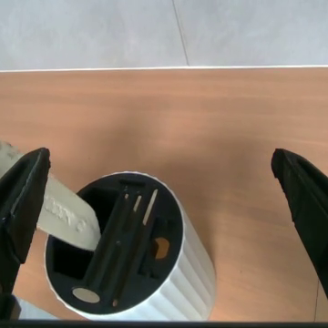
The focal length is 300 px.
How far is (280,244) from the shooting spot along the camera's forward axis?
0.452m

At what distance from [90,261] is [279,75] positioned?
1.829 feet

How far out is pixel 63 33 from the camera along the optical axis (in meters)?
0.790

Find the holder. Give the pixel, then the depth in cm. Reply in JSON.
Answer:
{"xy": [195, 264], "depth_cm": 31.9}

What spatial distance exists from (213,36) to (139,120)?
0.802ft

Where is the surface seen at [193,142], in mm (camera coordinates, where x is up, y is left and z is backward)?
(44, -58, -617)

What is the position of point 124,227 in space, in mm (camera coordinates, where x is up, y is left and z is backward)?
(-64, 40, -296)

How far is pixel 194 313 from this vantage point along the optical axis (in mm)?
338

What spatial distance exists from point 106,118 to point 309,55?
0.468 meters

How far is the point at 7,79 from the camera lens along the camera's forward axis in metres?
1.002

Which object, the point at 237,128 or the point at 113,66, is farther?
the point at 113,66

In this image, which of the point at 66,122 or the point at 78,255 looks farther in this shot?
the point at 66,122

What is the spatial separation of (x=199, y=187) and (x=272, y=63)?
0.332m

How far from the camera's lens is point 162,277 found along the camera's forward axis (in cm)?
26.1

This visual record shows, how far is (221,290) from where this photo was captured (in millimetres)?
434

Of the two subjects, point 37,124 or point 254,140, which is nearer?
point 254,140

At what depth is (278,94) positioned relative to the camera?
630 mm

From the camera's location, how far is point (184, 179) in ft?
1.855
